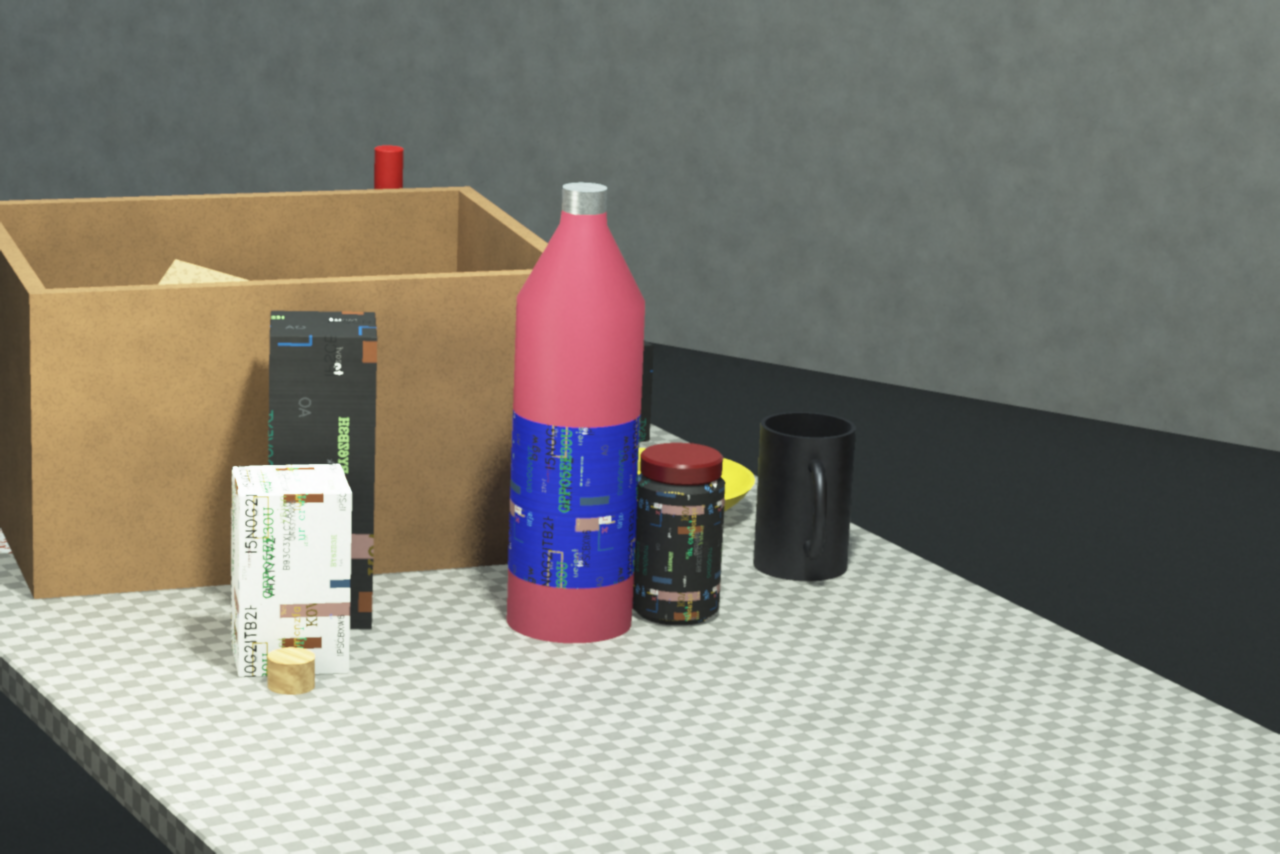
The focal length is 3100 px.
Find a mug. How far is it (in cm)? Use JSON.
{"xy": [804, 496], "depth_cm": 226.2}
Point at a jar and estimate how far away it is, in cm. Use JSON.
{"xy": [679, 534], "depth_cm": 215.2}
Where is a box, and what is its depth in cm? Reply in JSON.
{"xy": [290, 565], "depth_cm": 203.0}
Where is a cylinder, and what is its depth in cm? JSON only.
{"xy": [291, 671], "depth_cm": 201.4}
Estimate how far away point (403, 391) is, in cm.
222.2
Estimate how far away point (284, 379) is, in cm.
208.7
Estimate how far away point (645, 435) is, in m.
2.610
